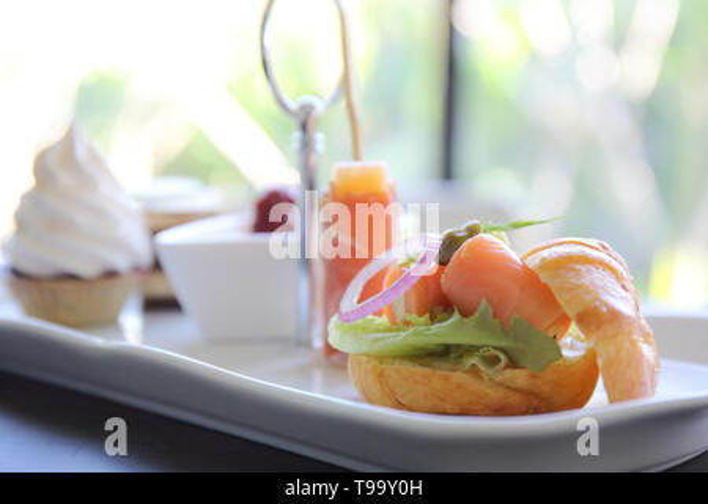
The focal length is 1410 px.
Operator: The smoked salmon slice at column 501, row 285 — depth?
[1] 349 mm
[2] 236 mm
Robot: 1
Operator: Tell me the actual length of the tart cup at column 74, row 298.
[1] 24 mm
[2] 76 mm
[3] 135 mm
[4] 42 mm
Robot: 4
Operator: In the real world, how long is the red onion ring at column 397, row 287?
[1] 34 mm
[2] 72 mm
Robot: 1
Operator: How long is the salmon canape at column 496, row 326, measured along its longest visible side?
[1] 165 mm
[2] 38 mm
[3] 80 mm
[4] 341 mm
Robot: 3
